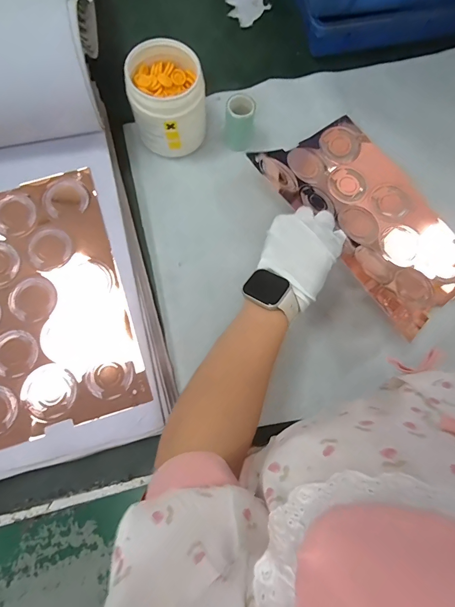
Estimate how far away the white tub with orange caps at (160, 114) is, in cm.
45.8
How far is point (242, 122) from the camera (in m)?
0.455
